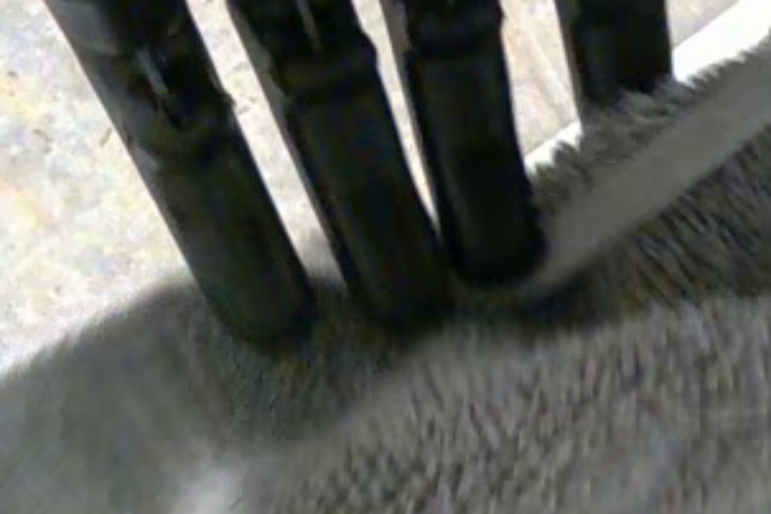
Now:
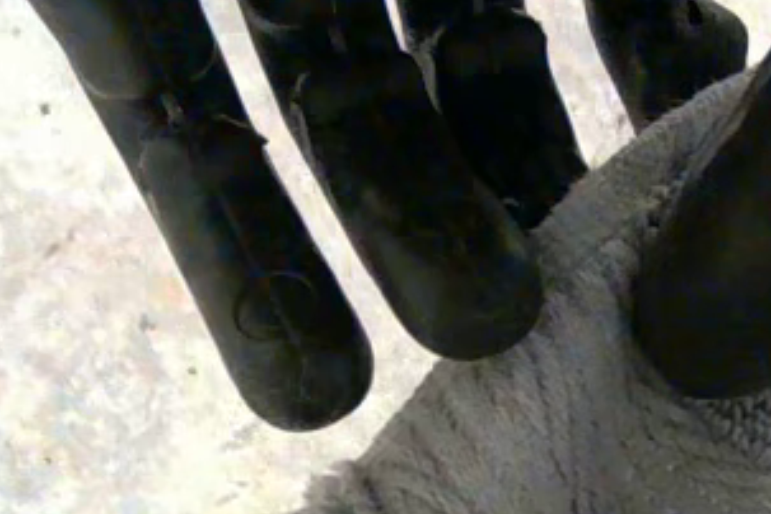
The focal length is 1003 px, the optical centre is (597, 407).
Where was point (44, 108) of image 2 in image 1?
out of view
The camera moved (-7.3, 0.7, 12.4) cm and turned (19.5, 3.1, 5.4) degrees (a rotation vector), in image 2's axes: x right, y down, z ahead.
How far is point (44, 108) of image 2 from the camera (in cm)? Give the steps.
In image 1: out of view, so can't triangulate
Estimated depth ≈ 46.0 cm
